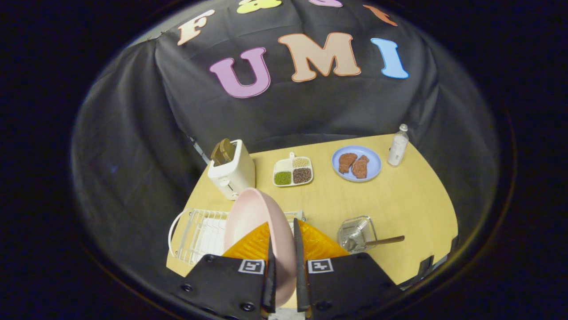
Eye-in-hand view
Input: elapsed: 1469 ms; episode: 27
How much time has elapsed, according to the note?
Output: 1469 ms
Input: Report the point-to-point distance between the wooden table at (399, 200) and the spot at (378, 242). Measure in cm. Round it. Don't use digits.
Output: Twenty-four centimetres.
Input: Which sits further from the lens, point (274, 228) or the white toaster at (233, 171)?
Output: The white toaster at (233, 171).
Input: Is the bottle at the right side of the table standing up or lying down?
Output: standing up
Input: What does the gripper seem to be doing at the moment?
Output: moving a pink dish at the rack
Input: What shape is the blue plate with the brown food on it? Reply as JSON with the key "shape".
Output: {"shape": "round"}
